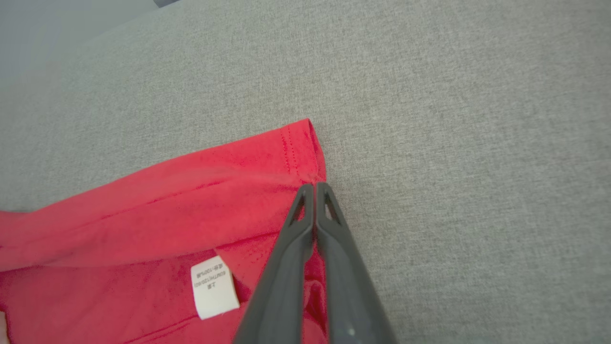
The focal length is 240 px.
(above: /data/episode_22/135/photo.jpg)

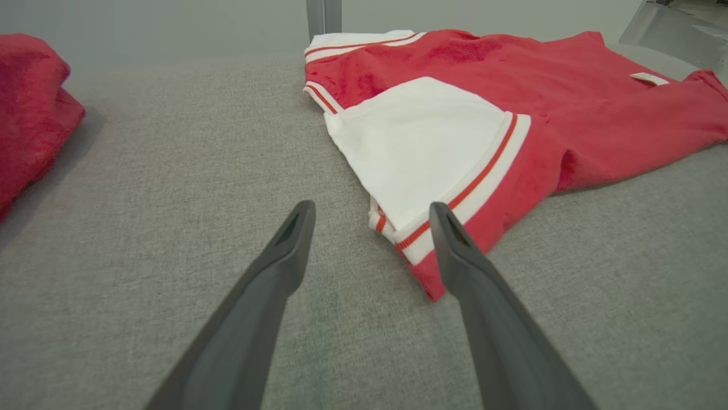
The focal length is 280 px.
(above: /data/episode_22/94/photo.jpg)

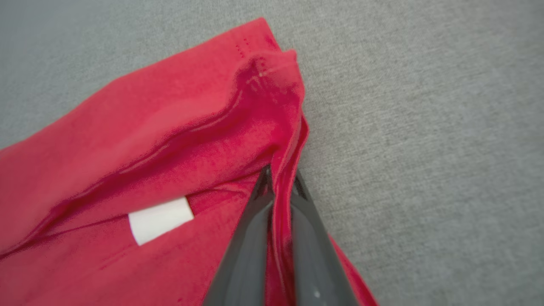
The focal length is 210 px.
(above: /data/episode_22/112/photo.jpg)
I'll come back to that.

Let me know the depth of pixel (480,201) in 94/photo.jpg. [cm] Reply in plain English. The camera's distance to pixel (480,201) in 94/photo.jpg comes out to 14.9 cm.
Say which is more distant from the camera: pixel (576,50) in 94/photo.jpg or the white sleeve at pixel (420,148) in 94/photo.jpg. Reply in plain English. Of pixel (576,50) in 94/photo.jpg and the white sleeve at pixel (420,148) in 94/photo.jpg, the one with the larger depth is pixel (576,50) in 94/photo.jpg.
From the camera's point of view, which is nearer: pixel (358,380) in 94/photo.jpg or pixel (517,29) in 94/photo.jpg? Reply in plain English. Of pixel (358,380) in 94/photo.jpg and pixel (517,29) in 94/photo.jpg, nearest the camera position is pixel (358,380) in 94/photo.jpg.
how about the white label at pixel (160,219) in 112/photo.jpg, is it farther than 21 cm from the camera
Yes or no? No
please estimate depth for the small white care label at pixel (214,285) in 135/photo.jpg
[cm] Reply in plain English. Looking through the camera, the small white care label at pixel (214,285) in 135/photo.jpg is about 13.5 cm away.
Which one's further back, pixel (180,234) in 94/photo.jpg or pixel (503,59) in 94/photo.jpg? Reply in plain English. Between pixel (180,234) in 94/photo.jpg and pixel (503,59) in 94/photo.jpg, the one lying at greater depth is pixel (503,59) in 94/photo.jpg.
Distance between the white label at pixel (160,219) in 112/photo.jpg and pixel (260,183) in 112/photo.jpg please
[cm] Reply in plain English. The real-world distance between the white label at pixel (160,219) in 112/photo.jpg and pixel (260,183) in 112/photo.jpg is approximately 4.8 cm.
